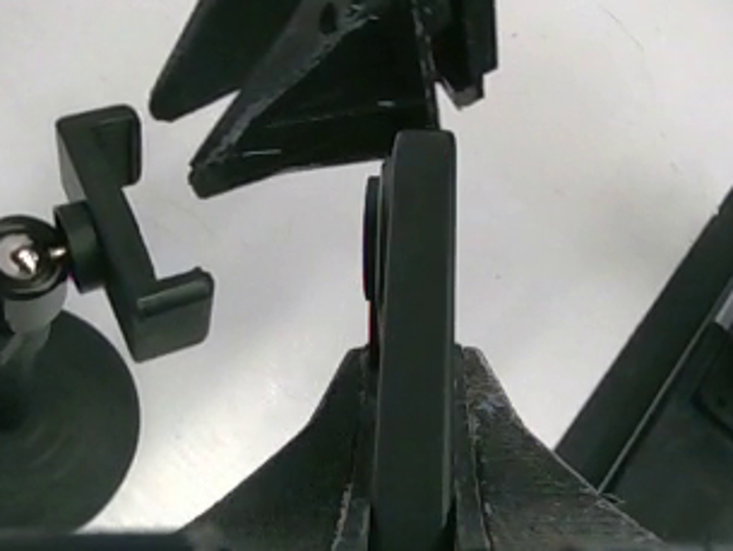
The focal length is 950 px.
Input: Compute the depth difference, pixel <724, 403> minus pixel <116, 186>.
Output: 0.271 m.
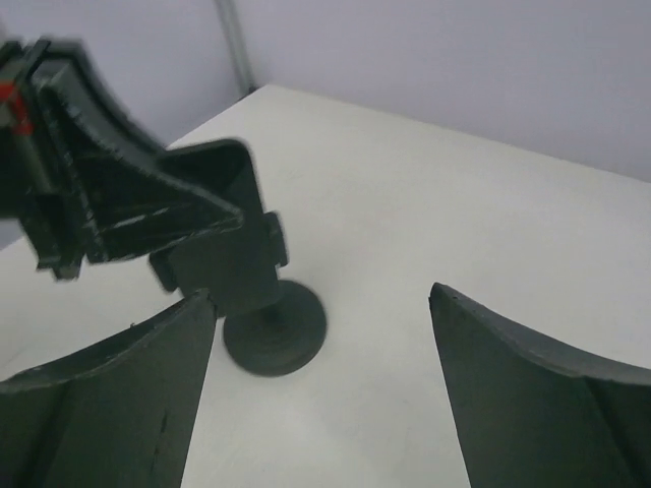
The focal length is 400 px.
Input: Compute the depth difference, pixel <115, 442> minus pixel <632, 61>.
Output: -0.370 m.
